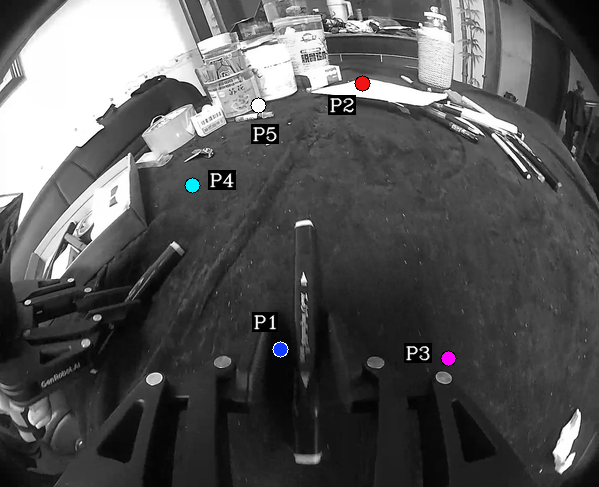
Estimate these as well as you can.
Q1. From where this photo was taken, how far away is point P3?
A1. The depth is 0.101 metres.

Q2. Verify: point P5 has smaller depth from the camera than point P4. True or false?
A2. False.

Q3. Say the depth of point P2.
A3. Roughly 0.338 metres from the viewpoint.

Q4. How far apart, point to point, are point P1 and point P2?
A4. That's roughly 0.467 metres.

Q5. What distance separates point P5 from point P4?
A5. Estimated: 0.203 metres.

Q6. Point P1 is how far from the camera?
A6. Approximately 0.126 metres.

